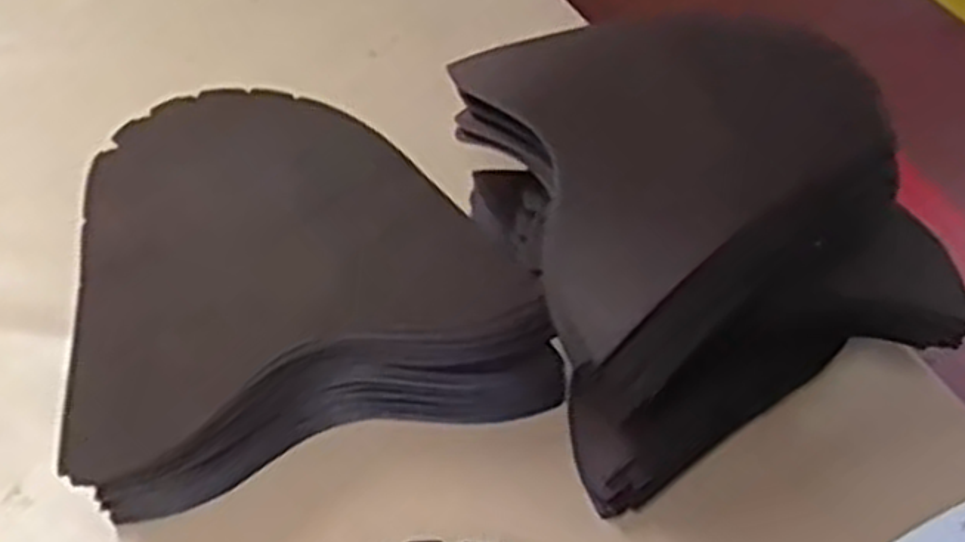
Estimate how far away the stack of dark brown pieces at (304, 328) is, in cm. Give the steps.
Endpoints: (67, 376), (564, 376)
Real span ≈ 28.5 cm
Span in the image = 564 − 67 = 497 px
Focal length ≈ 1090 px
Distance from the camera = focal length × real span ÷ span in the image = 1090 × 28.5 ÷ 497 = 62.5 cm
